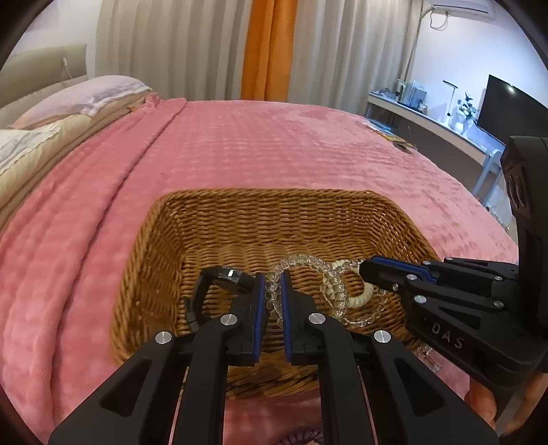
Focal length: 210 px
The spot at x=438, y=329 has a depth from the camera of 61 mm.
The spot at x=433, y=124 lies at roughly 1069 mm from the camera.
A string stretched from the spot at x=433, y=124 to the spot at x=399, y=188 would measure 1281 mm.
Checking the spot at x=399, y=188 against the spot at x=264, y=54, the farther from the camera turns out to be the spot at x=264, y=54.
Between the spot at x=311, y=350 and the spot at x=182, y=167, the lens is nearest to the spot at x=311, y=350.
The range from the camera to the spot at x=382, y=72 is 1530 mm.
